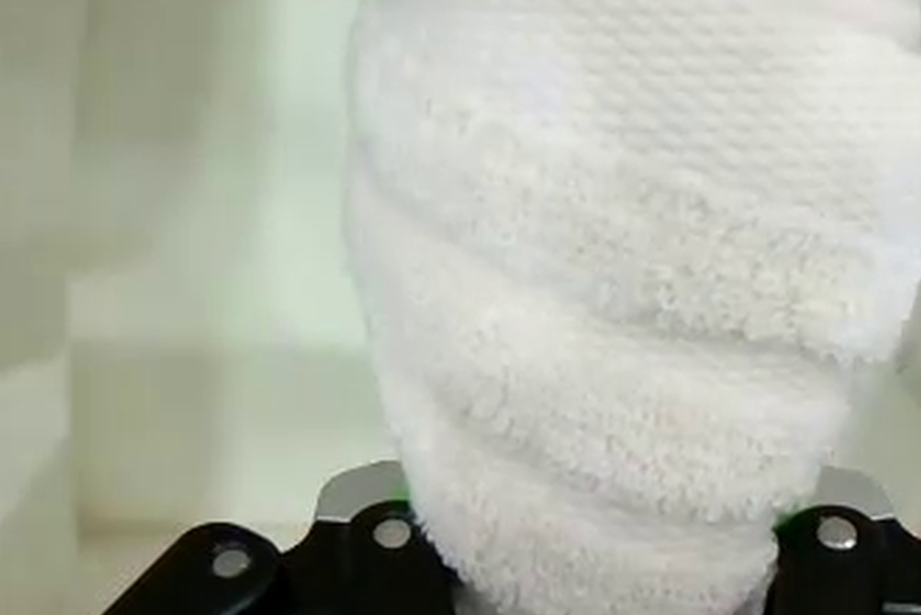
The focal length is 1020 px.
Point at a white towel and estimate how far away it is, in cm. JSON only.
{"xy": [661, 147], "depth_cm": 9.8}
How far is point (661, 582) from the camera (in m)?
0.107
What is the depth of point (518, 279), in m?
0.104
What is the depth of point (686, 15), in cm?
9.7
